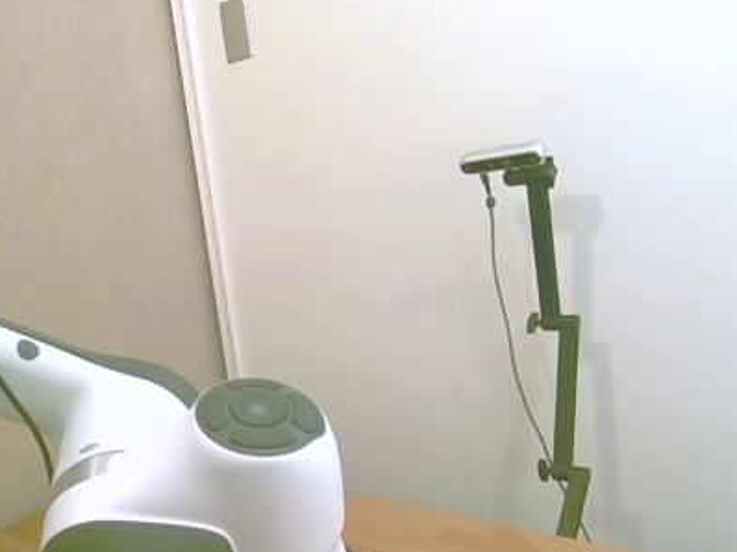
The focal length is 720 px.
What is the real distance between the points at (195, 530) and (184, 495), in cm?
2.0
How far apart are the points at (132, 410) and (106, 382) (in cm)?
3.2
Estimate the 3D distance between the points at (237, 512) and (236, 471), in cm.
2.7
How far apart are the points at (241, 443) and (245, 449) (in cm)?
0.4
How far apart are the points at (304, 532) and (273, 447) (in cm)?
5.9
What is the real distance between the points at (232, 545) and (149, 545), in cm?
4.6
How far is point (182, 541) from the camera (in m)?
0.383
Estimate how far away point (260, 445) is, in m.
0.372
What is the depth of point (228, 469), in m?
0.374
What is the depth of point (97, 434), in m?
0.438
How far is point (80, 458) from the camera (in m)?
0.427
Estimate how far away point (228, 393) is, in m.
0.401
